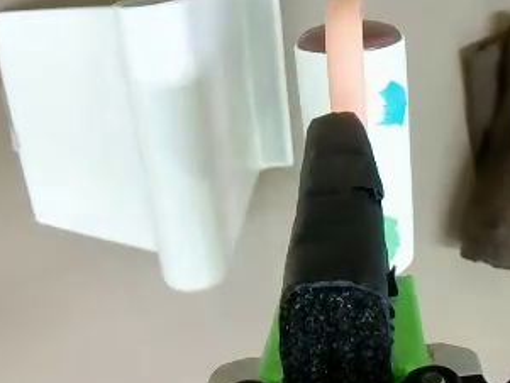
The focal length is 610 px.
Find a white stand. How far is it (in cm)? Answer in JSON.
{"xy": [149, 114], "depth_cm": 20.3}
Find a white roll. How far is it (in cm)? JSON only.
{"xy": [387, 55], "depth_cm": 21.1}
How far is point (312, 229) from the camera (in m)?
0.123
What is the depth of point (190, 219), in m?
0.220
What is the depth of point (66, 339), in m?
0.308
